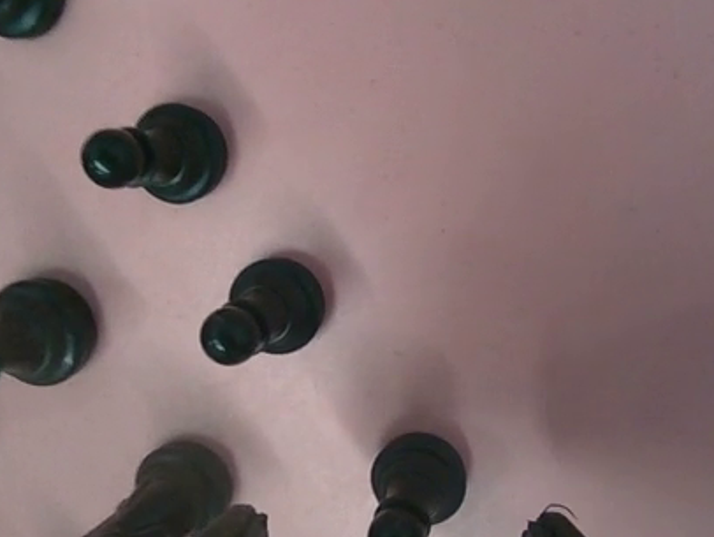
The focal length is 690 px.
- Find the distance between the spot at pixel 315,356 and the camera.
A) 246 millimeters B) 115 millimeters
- B) 115 millimeters
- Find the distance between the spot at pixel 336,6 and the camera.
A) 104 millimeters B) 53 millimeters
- A) 104 millimeters
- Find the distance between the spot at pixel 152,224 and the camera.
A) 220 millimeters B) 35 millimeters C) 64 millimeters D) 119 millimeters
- D) 119 millimeters
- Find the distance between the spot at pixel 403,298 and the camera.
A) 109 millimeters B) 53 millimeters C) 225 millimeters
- A) 109 millimeters
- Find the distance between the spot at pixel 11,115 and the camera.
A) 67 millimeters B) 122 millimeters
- B) 122 millimeters
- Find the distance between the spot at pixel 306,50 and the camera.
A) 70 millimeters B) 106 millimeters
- B) 106 millimeters
